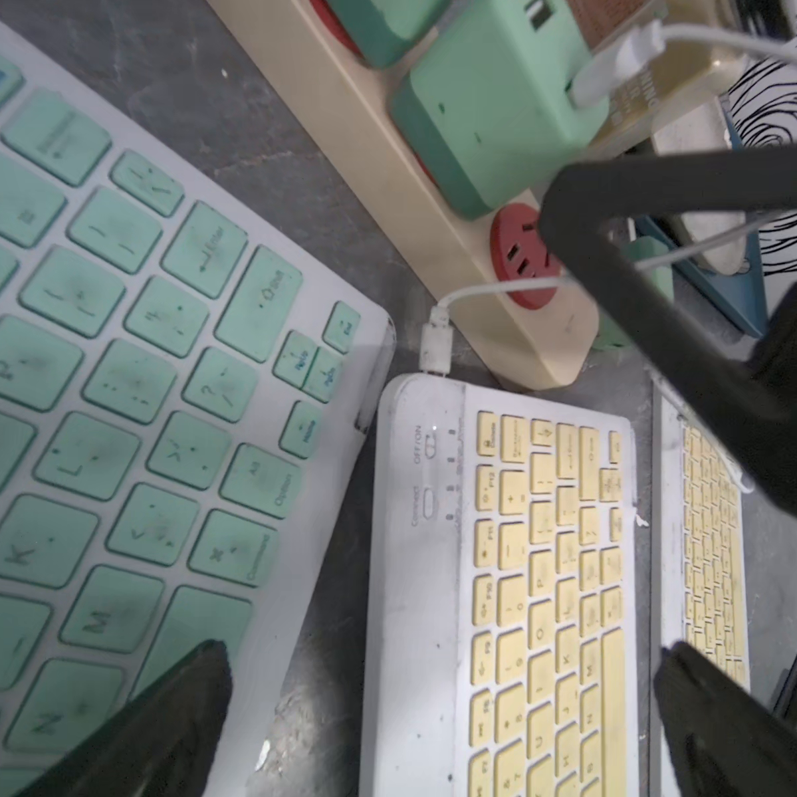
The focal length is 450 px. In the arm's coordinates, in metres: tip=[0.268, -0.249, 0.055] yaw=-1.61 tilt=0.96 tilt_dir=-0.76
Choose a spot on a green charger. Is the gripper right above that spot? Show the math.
Green charger: pixel (492, 125)
Spot straight below the gripper: (338, 616)
Error right in the image ≈ 0.007 m
Error up in the image ≈ 0.119 m
Image right, in the arm's axes = (cos(yaw), sin(yaw)) = (cos(-1.61), sin(-1.61)) = (-0.039, -0.999)
Image up, in the arm's axes = (-sin(yaw), cos(yaw)) = (0.999, -0.039)
Move = error right · image right + error up · image up = 0.007 · (-0.039, -0.999) + 0.119 · (0.999, -0.039) = (0.119, -0.012) m
New position = tip + move = (0.268, -0.249) + (0.119, -0.012) = (0.387, -0.261) m
Length of the move = √(0.119² + (-0.012)²) = 0.120 m
Lined up (within 0.02 m)? 0.120 ≥ 0.02, so no
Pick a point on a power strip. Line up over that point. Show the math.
Power strip: pixel (532, 344)
Spot straight below the gripper: (338, 616)
Error right in the image ≈ 0.061 m
Error up in the image ≈ 0.082 m
Image right, in the arm's axes = (cos(yaw), sin(yaw)) = (cos(-1.61), sin(-1.61)) = (-0.039, -0.999)
Image up, in the arm's axes = (-sin(yaw), cos(yaw)) = (0.999, -0.039)
Move = error right · image right + error up · image up = 0.061 · (-0.039, -0.999) + 0.082 · (0.999, -0.039) = (0.080, -0.064) m
New position = tip + move = (0.268, -0.249) + (0.080, -0.064) = (0.348, -0.313) m
Length of the move = √(0.080² + (-0.064)²) = 0.102 m
Lined up before the move (within 0.02 m)? 0.102 ≥ 0.02, so no
